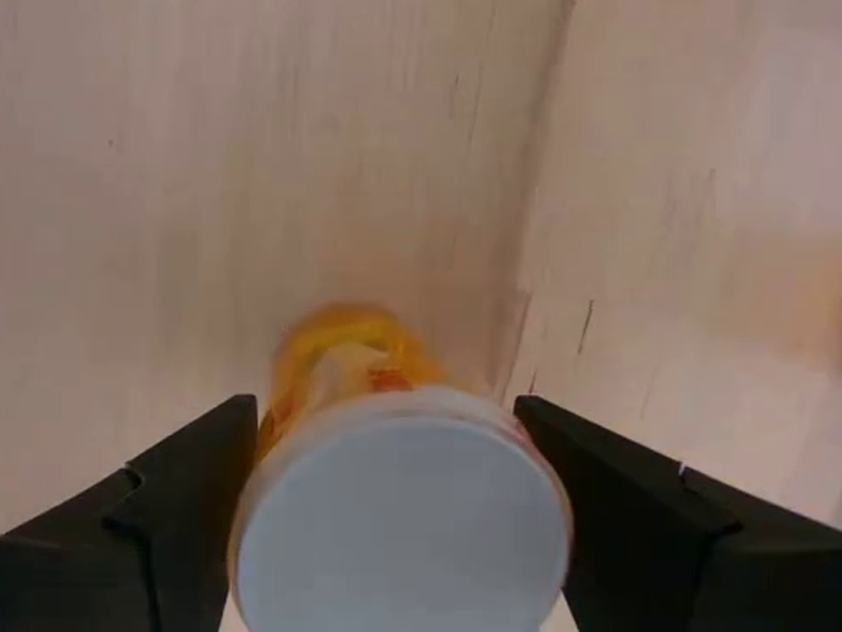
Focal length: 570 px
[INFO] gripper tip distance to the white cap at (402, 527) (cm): 3.5
